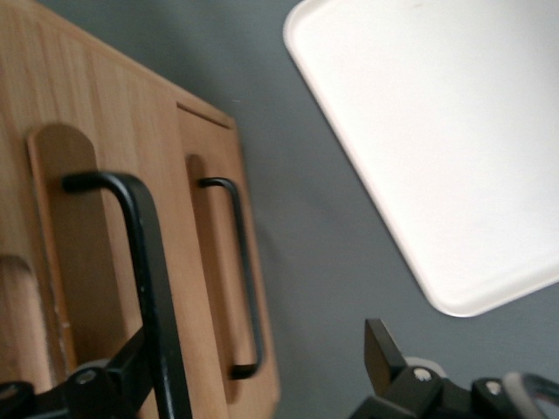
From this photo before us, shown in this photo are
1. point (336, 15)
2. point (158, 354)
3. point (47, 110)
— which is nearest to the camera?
point (158, 354)

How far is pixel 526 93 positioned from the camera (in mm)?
335

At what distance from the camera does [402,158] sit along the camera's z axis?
14.30 inches

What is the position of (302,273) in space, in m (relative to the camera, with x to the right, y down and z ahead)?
(0.022, 0.075, 0.395)

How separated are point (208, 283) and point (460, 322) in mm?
277

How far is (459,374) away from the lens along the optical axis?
0.366m

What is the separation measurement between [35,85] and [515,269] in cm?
41.9

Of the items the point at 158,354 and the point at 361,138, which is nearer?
the point at 158,354

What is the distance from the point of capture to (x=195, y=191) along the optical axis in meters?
0.266

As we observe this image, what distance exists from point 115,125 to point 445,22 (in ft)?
1.118

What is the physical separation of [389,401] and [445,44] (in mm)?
372

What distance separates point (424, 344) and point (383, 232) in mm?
133

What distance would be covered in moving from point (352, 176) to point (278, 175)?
3.35 inches

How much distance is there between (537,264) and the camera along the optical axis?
34.3cm

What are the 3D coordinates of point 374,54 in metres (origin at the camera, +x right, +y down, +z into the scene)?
(0.098, -0.168, 0.362)

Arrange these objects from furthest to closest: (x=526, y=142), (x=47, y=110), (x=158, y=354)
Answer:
(x=526, y=142) → (x=47, y=110) → (x=158, y=354)

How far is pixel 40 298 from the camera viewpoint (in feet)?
0.410

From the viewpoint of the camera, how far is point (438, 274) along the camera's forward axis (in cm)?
36.3

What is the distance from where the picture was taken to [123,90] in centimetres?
19.4

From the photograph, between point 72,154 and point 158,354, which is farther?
point 72,154

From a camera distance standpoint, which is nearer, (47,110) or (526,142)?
(47,110)

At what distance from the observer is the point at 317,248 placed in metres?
0.390

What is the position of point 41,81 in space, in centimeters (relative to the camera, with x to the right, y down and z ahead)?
(-10.3, -5.5, 14.2)
